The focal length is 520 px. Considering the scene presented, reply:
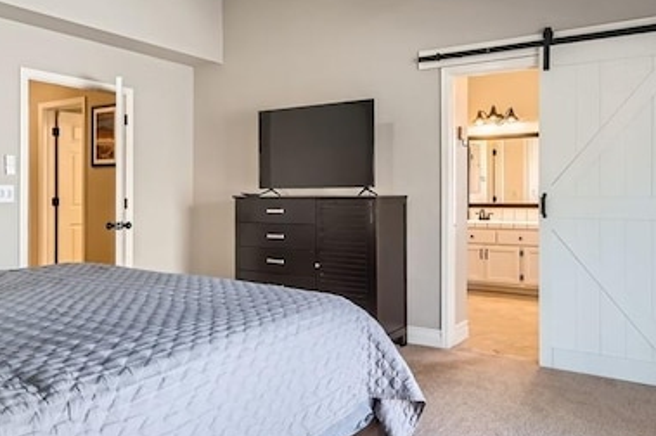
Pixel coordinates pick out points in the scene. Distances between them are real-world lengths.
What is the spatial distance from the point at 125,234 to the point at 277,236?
122 centimetres

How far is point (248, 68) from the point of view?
477 centimetres

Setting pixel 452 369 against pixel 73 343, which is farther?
pixel 452 369

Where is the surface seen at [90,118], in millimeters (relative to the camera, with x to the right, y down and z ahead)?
(-2301, -1006, 5542)

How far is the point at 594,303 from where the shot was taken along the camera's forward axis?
10.2 ft

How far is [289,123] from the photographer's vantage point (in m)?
4.36

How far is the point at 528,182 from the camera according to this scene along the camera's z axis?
18.5ft

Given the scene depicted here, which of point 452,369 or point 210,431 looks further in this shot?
point 452,369

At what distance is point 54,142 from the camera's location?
5.74 meters

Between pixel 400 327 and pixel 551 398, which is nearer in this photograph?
pixel 551 398

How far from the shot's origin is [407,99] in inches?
153

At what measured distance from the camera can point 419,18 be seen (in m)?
3.78

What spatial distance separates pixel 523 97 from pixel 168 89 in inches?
147

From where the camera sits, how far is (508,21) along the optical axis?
11.1ft

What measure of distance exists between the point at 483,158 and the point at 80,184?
4.36 metres

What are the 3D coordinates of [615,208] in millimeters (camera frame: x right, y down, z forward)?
(1773, -57, 2975)

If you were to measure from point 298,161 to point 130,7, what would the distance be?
1.69 metres

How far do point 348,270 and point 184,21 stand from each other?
2564 mm

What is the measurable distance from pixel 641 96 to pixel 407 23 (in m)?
1.78

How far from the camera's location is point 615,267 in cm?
300

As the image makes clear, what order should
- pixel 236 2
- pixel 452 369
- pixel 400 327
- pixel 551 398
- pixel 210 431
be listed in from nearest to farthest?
pixel 210 431, pixel 551 398, pixel 452 369, pixel 400 327, pixel 236 2

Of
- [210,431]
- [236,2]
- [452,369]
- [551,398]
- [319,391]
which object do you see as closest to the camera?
[210,431]

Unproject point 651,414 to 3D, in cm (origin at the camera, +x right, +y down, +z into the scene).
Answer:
(167, 102, 252)
